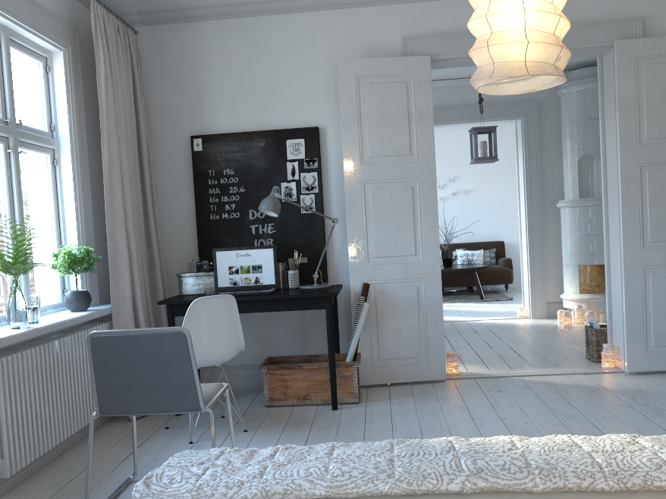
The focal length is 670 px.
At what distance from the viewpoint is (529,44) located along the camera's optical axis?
217 cm

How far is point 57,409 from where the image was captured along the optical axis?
3507 millimetres

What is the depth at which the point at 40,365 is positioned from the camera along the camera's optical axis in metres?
3.34

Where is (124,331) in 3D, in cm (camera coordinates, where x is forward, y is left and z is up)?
(264, 83, -33)

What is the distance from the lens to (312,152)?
4.92 meters

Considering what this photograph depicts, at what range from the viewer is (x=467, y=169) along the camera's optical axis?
11.8 metres

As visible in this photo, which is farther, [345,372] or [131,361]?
[345,372]

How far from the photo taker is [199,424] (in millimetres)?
4116

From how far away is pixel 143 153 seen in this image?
474 cm

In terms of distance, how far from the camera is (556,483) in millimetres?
1386

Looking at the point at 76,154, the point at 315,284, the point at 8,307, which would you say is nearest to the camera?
the point at 8,307

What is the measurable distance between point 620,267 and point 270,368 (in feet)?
8.54

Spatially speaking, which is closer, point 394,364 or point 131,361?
point 131,361

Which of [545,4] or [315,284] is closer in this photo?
[545,4]

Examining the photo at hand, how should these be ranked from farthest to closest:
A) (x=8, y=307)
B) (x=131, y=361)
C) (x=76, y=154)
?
1. (x=76, y=154)
2. (x=8, y=307)
3. (x=131, y=361)

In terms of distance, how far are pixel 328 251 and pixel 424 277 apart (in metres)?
0.73

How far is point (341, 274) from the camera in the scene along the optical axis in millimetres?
4984

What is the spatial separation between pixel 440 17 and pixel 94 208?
2772mm

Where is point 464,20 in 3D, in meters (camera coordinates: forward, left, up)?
(4.88, -0.94, 1.64)

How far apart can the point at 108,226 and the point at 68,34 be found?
123 cm

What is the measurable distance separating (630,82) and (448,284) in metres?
6.42

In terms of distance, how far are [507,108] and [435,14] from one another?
3177 mm

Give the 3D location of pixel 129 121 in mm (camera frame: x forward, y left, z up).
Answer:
(4492, 1359, 852)
